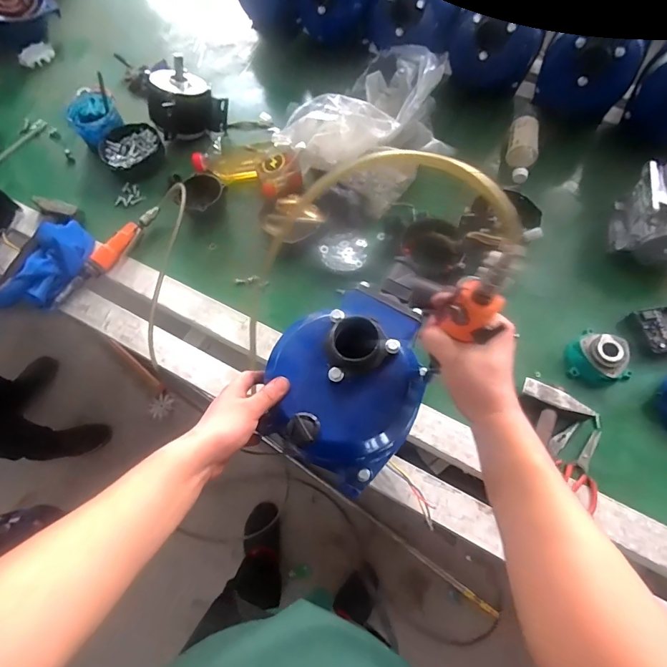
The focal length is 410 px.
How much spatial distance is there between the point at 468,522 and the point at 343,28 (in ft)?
3.980

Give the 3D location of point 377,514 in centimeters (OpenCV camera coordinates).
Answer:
(14.1, 58.2, 130.8)

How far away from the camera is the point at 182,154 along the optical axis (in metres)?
0.991

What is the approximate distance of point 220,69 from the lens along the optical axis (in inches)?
43.75

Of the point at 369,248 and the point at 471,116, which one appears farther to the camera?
the point at 471,116

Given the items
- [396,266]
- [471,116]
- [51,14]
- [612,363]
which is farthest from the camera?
[51,14]

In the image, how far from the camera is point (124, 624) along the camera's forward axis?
1079 millimetres

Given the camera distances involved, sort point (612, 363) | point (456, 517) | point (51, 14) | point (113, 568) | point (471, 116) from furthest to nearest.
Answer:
point (51, 14) → point (471, 116) → point (612, 363) → point (456, 517) → point (113, 568)

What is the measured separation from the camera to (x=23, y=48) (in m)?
1.205

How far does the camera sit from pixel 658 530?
2.081 feet

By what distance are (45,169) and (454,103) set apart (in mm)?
1076

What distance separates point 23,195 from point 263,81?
738 mm

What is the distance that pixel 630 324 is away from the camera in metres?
0.775

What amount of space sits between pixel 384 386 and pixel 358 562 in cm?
112.2

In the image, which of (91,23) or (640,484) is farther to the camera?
(91,23)

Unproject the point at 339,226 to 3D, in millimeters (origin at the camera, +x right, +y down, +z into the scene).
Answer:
(13, -228, 867)

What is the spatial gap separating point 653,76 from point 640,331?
57.5cm

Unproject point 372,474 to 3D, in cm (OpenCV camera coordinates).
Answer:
(5.1, 18.5, 53.7)

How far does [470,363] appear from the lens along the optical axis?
14.98 inches

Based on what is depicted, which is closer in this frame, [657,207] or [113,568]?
[113,568]

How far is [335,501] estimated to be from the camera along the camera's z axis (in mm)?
1408

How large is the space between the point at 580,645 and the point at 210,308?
29.06 inches

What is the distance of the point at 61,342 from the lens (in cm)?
158.3
